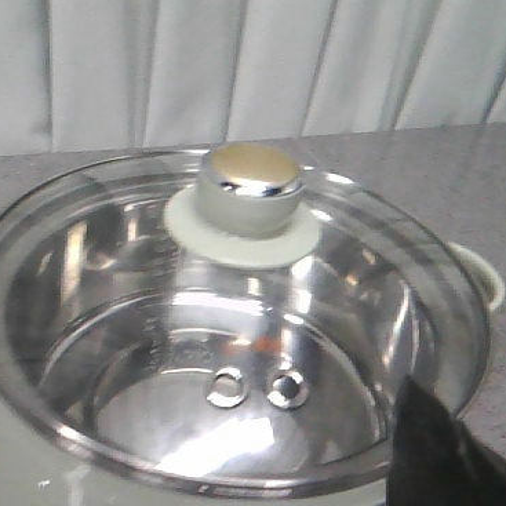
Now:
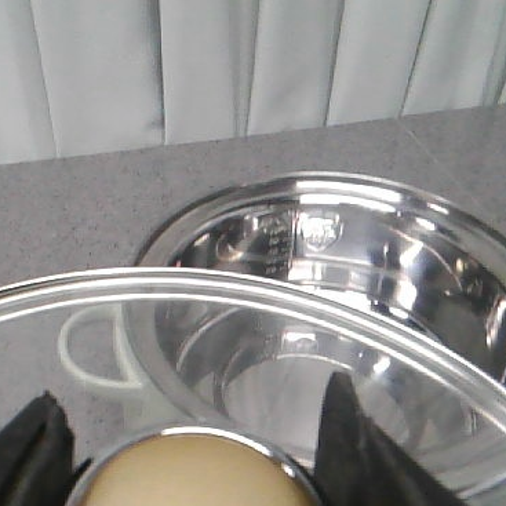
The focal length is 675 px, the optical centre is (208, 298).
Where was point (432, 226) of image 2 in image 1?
[328, 218]
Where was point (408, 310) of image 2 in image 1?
[304, 316]
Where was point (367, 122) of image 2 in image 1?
[267, 140]
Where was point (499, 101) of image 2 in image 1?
[396, 127]
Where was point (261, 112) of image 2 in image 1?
[158, 122]
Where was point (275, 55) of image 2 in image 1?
[170, 63]
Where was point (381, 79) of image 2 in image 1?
[280, 96]
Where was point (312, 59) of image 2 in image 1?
[209, 71]
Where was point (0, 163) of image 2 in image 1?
out of view
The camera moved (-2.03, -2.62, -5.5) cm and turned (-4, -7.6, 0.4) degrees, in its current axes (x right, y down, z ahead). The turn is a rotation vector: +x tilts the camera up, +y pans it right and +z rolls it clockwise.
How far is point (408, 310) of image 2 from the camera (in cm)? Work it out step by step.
Same point in image 1: (304, 316)
Lens distortion: small
With the camera's turn undone = (304, 316) rotated by (4, 7.6, -0.4) degrees = (398, 268)
Disparity in y = 268 − 310 = -42 px
Pixels from centre = 268 − 298 = -30 px
Depth = (focal length × move down − pixels from centre × move ahead) / disparity = (675 × (-2.62) − (-30) × (-5.5)) / (-42) = (-1768.5 − 165) / (-42) = -1933.5 / (-42) = 46.0 cm
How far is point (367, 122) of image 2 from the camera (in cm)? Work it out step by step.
Same point in image 1: (267, 140)
Lens distortion: small
With the camera's turn undone = (267, 140) rotated by (4, 7.6, -0.4) degrees = (360, 85)
Disparity in y = 85 − 122 = -37 px
Pixels from centre = 85 − 298 = -213 px
Depth = (focal length × move down − pixels from centre × move ahead) / disparity = (675 × (-2.62) − (-213) × (-5.5)) / (-37) = (-1768.5 − 1171.5) / (-37) = -2940 / (-37) = 79.5 cm
